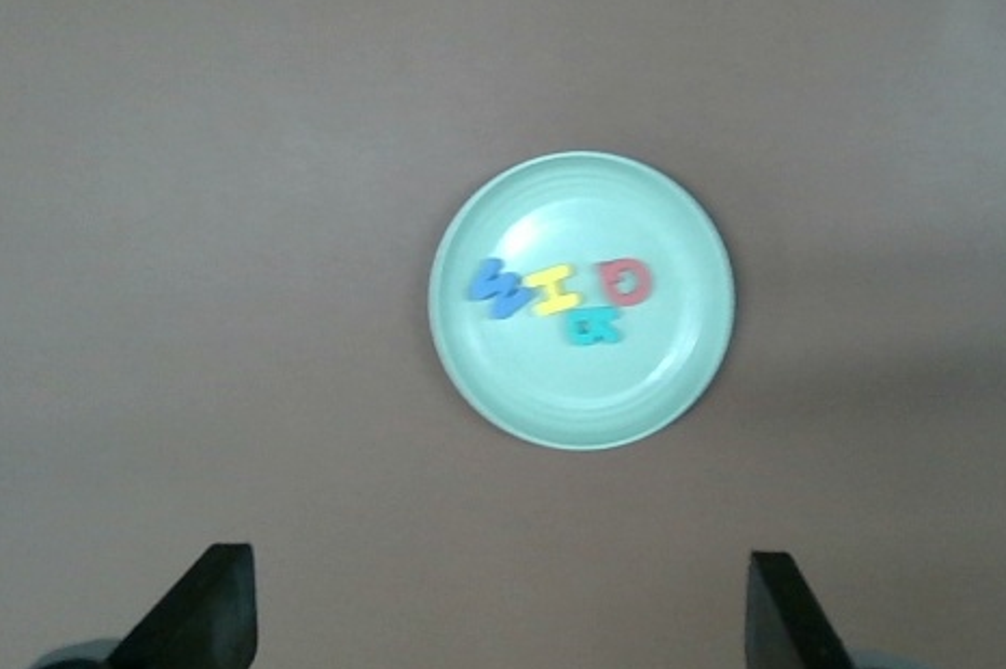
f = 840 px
- 30 cm wide hole, the plate pass or not
Answer yes or no.
- Yes.
- Estimate how far from the lens the plate is. No need to be exact. Reply in plain English.
- Estimated at 58 cm.
